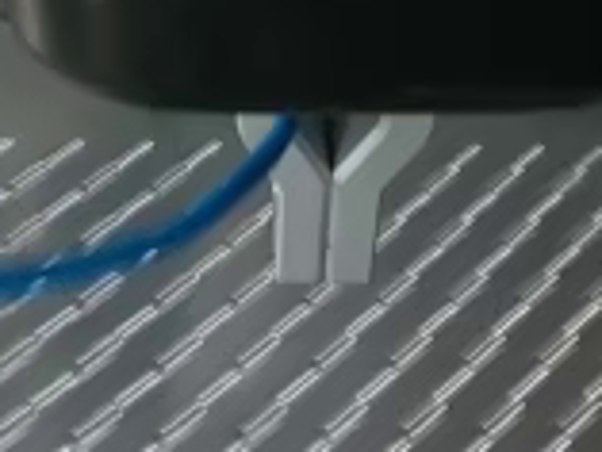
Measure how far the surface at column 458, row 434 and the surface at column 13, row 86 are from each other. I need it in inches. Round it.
7 in
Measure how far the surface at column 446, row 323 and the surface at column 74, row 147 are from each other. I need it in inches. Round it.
5 in
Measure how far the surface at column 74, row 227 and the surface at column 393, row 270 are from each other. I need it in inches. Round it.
3 in
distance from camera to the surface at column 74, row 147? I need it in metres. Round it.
0.33 m
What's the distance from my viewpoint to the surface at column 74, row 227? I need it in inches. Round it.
12 in
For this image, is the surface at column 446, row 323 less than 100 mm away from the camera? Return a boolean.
false
